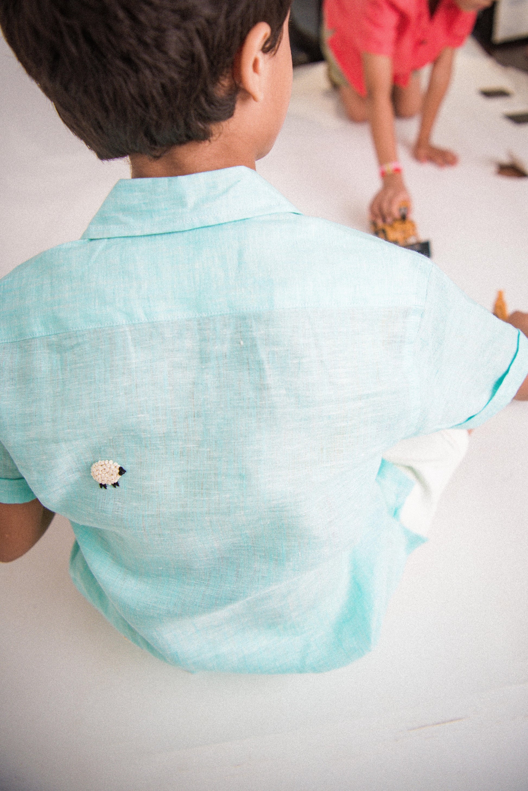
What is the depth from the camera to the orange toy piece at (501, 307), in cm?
99.3
